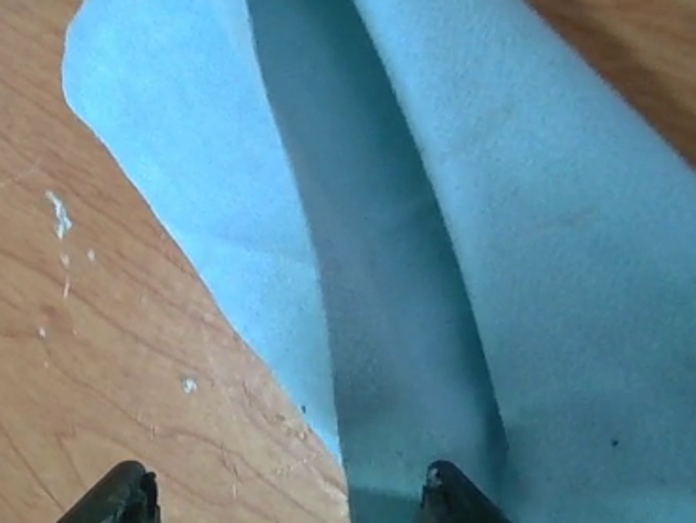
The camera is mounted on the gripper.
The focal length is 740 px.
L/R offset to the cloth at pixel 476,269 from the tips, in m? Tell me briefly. About 0.025 m right.
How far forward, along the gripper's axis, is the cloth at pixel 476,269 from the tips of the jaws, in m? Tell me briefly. Around 0.014 m to go.
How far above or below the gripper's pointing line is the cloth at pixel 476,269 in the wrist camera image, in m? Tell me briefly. Approximately 0.025 m up.
